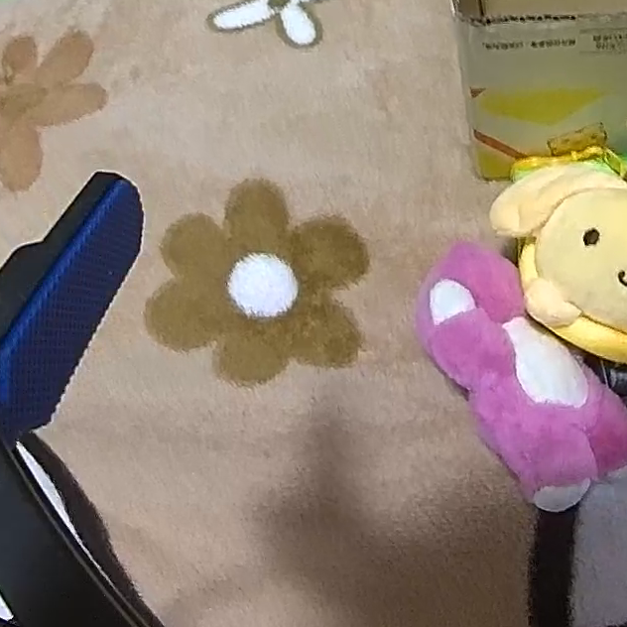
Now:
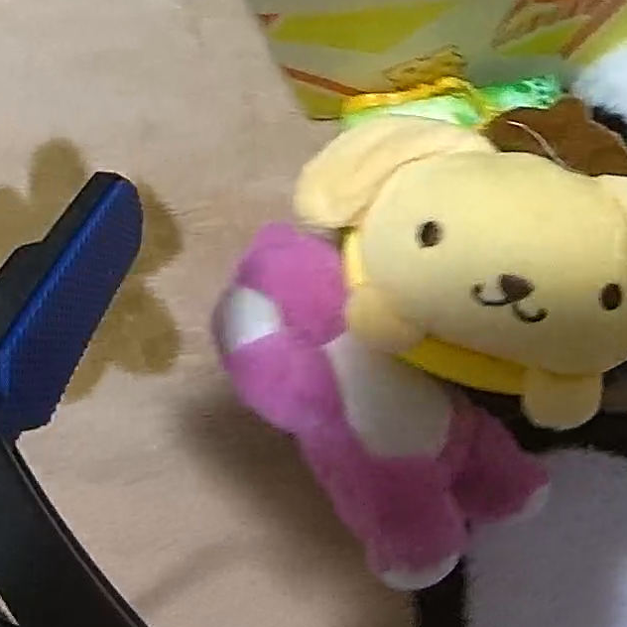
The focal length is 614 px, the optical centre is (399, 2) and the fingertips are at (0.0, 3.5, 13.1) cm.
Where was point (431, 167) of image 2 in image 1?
[590, 196]
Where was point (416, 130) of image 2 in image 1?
[578, 174]
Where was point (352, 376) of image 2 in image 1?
[522, 346]
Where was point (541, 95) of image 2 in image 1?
out of view
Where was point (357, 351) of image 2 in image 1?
[526, 329]
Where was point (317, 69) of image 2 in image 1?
[501, 136]
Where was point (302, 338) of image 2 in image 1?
[488, 316]
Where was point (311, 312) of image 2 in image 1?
[493, 301]
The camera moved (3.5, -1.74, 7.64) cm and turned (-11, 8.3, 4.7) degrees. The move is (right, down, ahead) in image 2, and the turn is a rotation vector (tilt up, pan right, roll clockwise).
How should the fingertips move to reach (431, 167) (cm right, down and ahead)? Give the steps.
In image 1: (590, 196)
Lens distortion: too large to triangulate
Depth ≈ 15.2 cm
Right of the camera = (x - centre x) × depth / focal length = (431 - 399) × 15.2 / 614 = 0.8 cm
Down from the camera = (y - centre y) × depth / focal length = (167 - 2) × 15.2 / 614 = 4.1 cm
Offset = (right, down, depth) - fingertips = (0.8, 4.1, 15.2) - (0.0, 3.5, 13.1) = (0.8, 0.6, 2.1) cm
Between the fingers? no
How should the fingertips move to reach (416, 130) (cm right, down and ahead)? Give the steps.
In image 1: (578, 174)
Lens distortion: too large to triangulate
Depth ≈ 16.6 cm
Right of the camera = (x - centre x) × depth / focal length = (416 - 399) × 16.6 / 614 = 0.5 cm
Down from the camera = (y - centre y) × depth / focal length = (130 - 2) × 16.6 / 614 = 3.5 cm
Offset = (right, down, depth) - fingertips = (0.5, 3.5, 16.6) - (0.0, 3.5, 13.1) = (0.5, 0.0, 3.5) cm
Between the fingers? no
